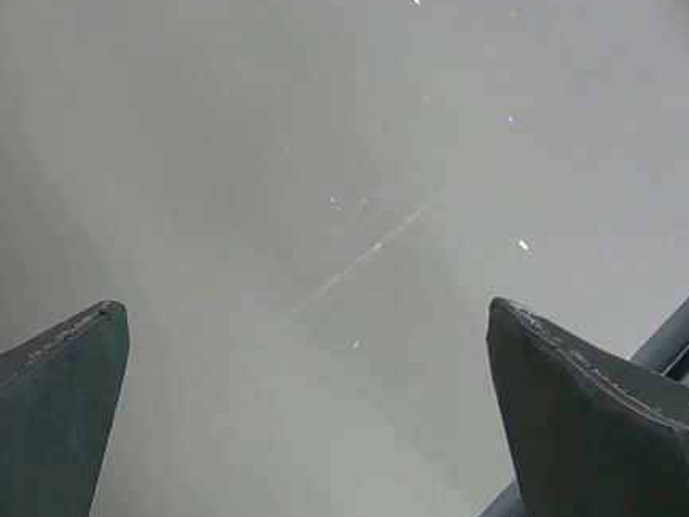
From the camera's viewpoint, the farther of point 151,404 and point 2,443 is point 151,404.
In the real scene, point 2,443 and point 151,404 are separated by 0.282 metres, point to point.
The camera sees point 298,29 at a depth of 0.402 metres.
